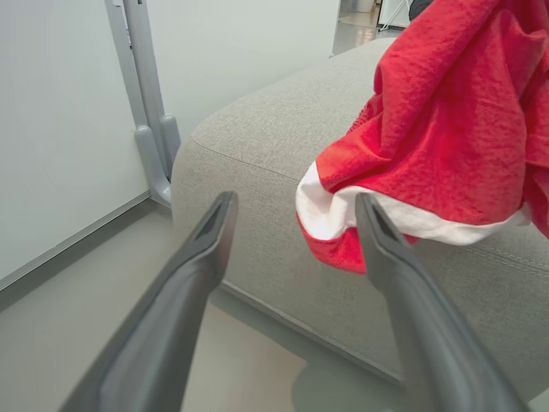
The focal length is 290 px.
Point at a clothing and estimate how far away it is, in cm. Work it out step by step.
Position in the image: (462, 146)
Edges: (428, 10), (449, 243)
Apparent span = √((449 − 428)² + (243 − 10)²) = 234 px
Actual span ≈ 14.5 cm
Distance = focal length × actual span / apparent span = 290 × 14.5 / 234 = 18.0 cm
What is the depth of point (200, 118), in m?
0.813
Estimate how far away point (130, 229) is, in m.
0.746
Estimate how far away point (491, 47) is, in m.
0.162
